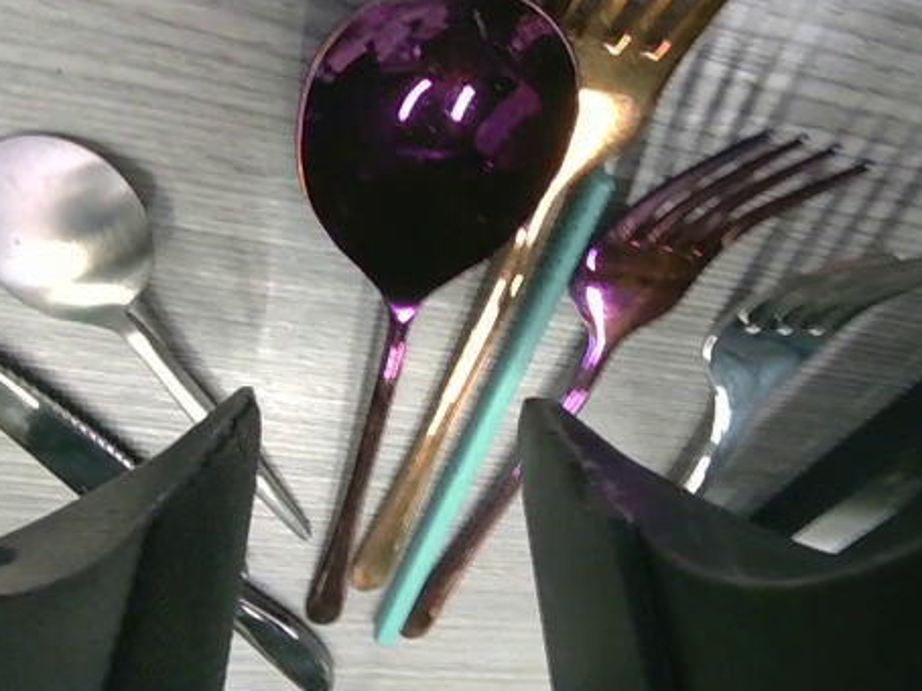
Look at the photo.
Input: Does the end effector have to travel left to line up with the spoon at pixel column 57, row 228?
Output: Yes
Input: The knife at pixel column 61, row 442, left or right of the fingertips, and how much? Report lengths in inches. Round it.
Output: 3 left
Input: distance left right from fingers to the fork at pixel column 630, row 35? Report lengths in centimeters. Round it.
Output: 3 right
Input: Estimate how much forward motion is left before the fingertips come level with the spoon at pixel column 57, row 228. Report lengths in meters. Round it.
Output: 0.01
